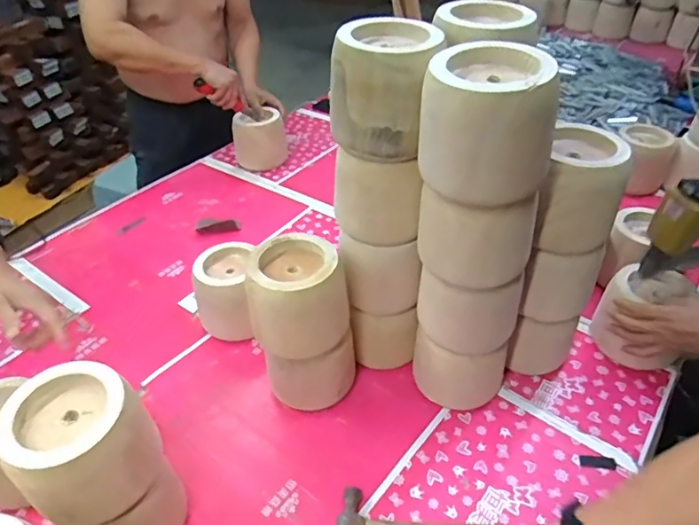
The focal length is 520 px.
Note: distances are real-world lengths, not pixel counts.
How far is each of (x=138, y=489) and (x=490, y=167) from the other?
0.496 meters

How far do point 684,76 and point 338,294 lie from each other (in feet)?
4.797

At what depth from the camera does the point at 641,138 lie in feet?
3.948

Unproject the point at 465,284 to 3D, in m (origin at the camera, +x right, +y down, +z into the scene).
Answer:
(0.140, 0.026, 0.632)

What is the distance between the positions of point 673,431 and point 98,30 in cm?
145.2

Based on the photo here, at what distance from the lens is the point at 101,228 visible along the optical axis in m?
1.201

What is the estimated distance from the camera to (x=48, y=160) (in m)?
2.239

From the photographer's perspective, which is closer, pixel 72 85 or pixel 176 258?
pixel 176 258

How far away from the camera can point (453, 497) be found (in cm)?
70.4

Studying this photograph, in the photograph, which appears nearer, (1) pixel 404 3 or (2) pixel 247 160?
(2) pixel 247 160

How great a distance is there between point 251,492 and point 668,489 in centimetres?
52.5

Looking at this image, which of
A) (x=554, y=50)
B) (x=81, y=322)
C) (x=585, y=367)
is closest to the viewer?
(x=585, y=367)

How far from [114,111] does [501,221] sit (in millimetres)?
2355

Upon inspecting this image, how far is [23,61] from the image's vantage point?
80.21 inches

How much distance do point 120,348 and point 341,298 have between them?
1.515 ft

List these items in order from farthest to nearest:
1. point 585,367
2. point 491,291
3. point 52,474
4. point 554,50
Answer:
point 554,50
point 585,367
point 491,291
point 52,474

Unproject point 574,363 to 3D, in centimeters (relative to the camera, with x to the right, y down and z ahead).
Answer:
(37.8, 16.9, 87.7)

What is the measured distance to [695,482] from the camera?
1.192 ft

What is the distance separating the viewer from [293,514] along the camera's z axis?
0.696 m

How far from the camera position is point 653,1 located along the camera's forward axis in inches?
73.66

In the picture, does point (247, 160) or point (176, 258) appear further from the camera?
point (247, 160)

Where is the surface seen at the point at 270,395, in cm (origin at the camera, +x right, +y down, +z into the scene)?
(-12.7, 21.4, 83.5)

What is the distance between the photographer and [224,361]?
35.25 inches
